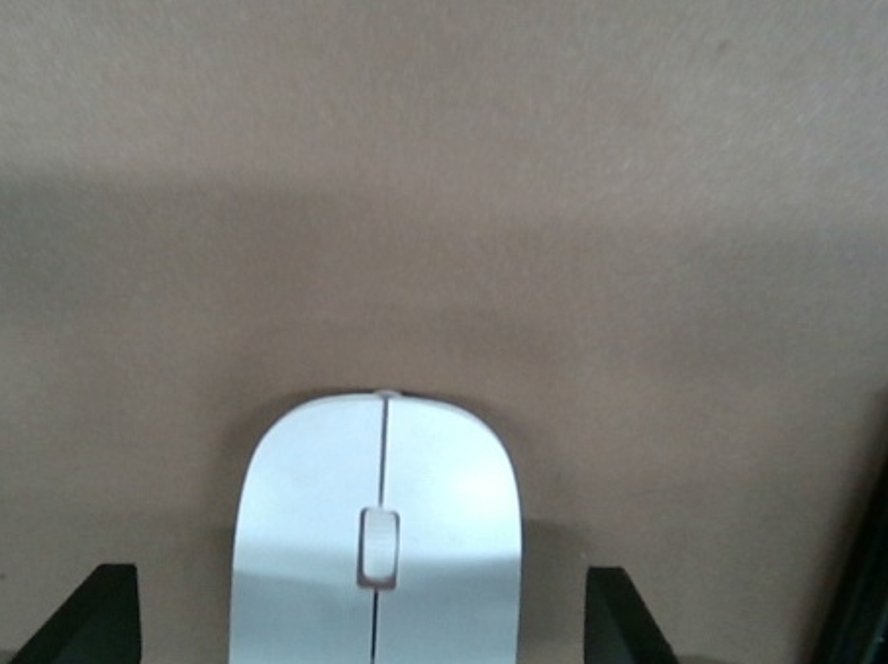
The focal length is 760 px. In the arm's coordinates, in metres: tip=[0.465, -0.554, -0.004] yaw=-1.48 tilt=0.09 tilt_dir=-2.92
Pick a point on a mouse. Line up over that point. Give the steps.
Mouse: pixel (375, 588)
Spot straight below the gripper: (362, 610)
Offset right in the picture ≈ 0.004 m
Offset up in the picture ≈ 0.016 m
Picture right, in the arm's axes = (cos(yaw), sin(yaw)) = (cos(-1.48), sin(-1.48)) = (0.091, -0.996)
Picture up, in the arm's axes = (-sin(yaw), cos(yaw)) = (0.996, 0.091)
Move = offset right × picture right + offset up × picture up = 0.004 × (0.091, -0.996) + 0.016 × (0.996, 0.091) = (0.016, -0.003) m
New position = tip + move = (0.465, -0.554) + (0.016, -0.003) = (0.481, -0.557) m
Distance to move = √(0.016² + (-0.003)²) = 0.016 m
Lined up before moving (within 0.02 m)? 0.016 < 0.02, so yes
